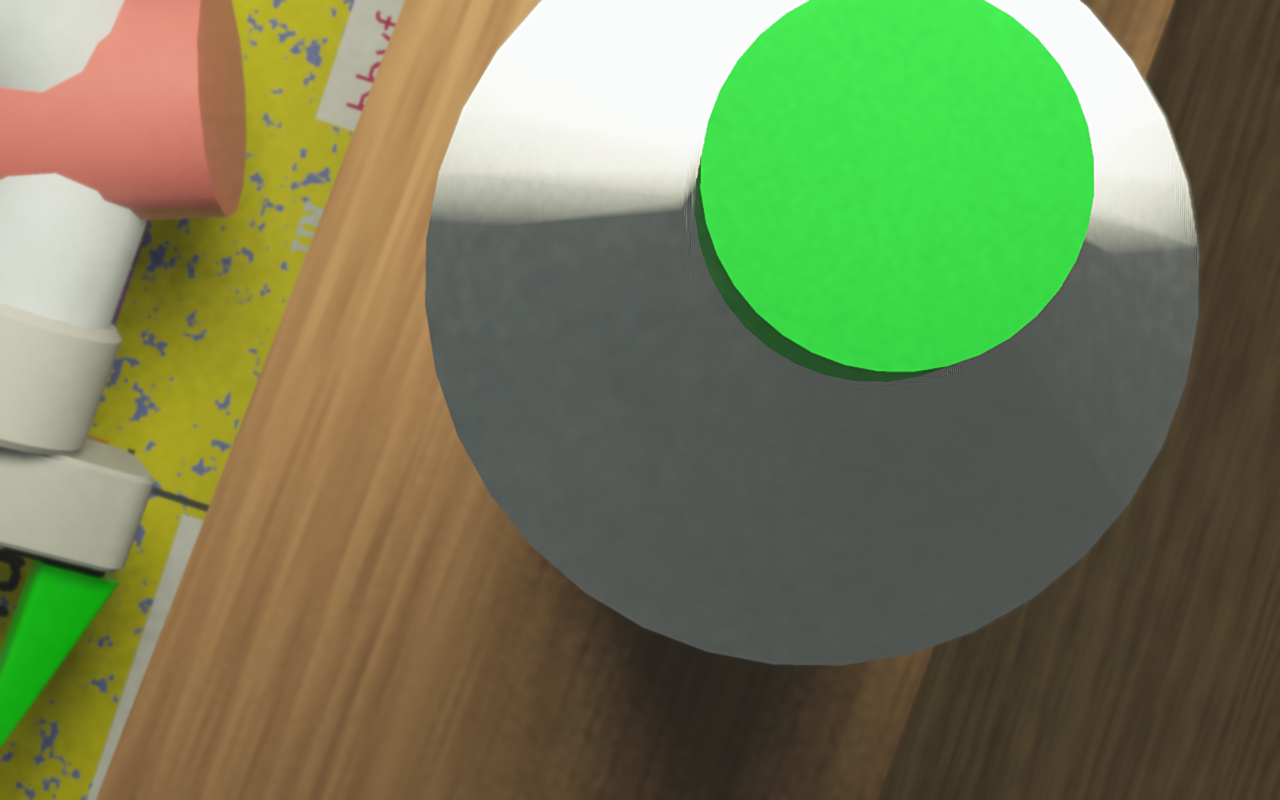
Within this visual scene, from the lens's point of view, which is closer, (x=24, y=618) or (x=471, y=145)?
(x=471, y=145)

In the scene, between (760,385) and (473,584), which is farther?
(473,584)

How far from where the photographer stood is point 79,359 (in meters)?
0.679

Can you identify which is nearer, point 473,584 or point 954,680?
point 473,584

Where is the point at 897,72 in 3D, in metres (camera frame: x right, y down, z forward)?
(0.020, -0.025, 0.159)

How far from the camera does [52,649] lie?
2.370 ft

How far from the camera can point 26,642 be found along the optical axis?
718mm

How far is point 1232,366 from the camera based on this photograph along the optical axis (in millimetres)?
1632

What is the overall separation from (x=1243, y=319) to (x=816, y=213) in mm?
1544

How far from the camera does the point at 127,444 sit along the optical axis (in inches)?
33.49

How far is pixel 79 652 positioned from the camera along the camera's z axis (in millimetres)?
847

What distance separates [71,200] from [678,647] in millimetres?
300

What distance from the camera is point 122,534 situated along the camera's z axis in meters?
0.709

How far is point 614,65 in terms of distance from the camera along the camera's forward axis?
210 mm

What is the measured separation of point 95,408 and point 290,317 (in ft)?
0.836

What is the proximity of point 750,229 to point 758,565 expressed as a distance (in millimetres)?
64

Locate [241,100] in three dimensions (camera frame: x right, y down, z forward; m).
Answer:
(-0.138, -0.104, 0.725)
